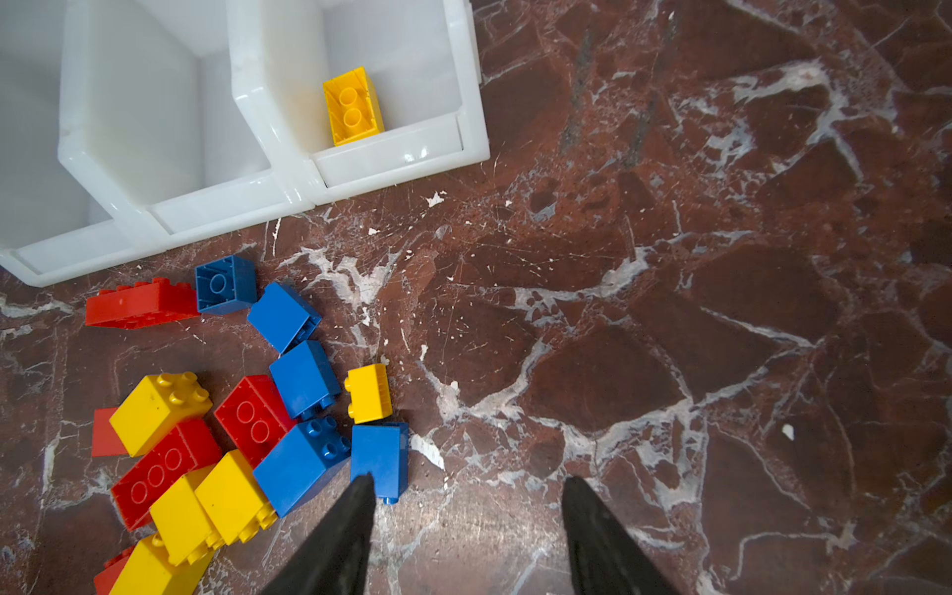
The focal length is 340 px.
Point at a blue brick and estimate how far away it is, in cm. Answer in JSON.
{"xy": [282, 317], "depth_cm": 23.1}
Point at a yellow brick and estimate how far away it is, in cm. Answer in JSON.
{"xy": [166, 399], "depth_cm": 22.4}
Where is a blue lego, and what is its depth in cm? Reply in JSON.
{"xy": [382, 441], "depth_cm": 20.5}
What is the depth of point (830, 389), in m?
0.180
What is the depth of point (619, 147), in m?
0.220
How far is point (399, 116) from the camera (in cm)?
25.0
